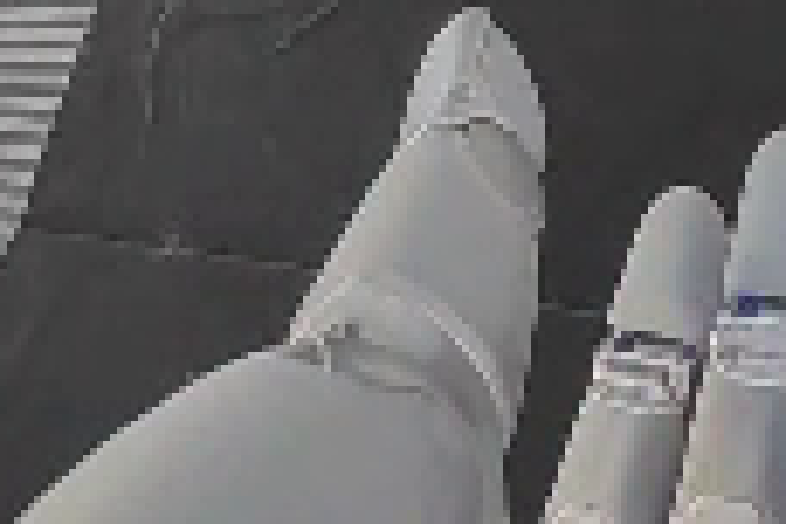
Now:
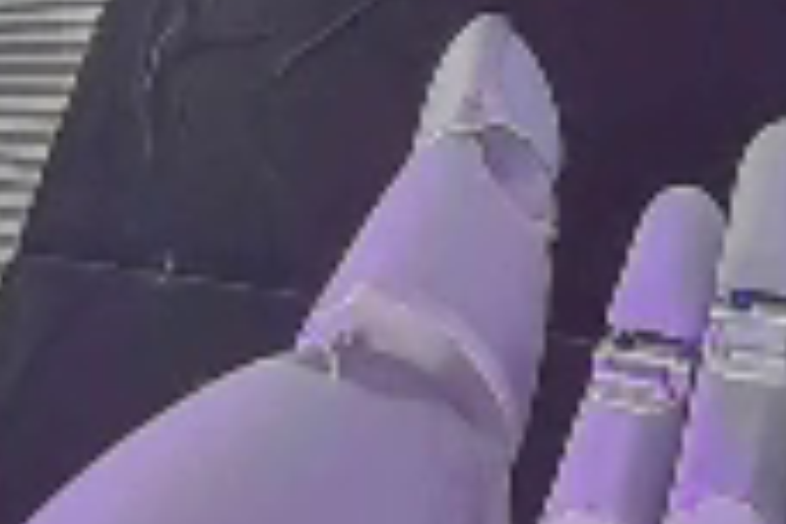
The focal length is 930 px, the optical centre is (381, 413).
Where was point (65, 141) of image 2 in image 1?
[66, 117]
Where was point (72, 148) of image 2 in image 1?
[73, 123]
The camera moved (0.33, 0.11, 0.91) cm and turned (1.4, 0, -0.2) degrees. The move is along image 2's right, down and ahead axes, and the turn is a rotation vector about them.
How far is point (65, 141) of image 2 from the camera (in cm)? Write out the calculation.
In image 1: (66, 117)
Lens distortion: too large to triangulate
Depth ~ 117.9 cm
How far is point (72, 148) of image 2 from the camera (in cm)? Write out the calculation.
In image 1: (73, 123)
Lens distortion: too large to triangulate
Depth ~ 116.9 cm
